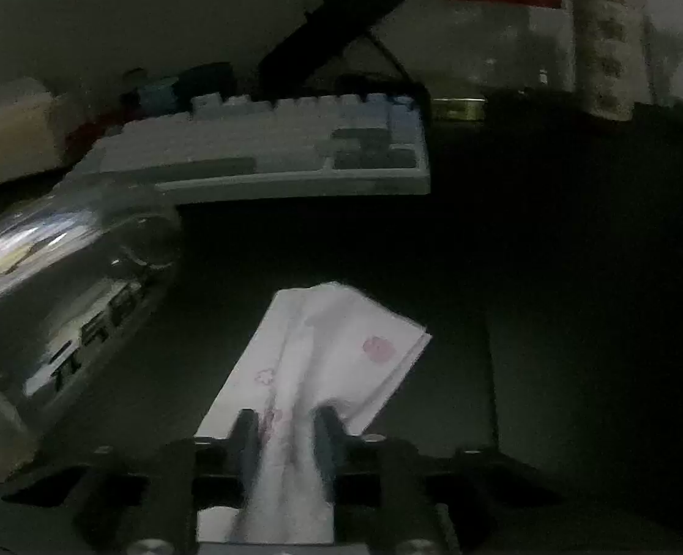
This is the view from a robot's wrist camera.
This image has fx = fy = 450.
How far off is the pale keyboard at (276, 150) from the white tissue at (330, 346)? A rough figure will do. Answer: approximately 184 mm
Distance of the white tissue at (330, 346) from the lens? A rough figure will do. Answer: approximately 187 mm
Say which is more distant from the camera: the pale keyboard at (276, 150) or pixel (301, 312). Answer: the pale keyboard at (276, 150)
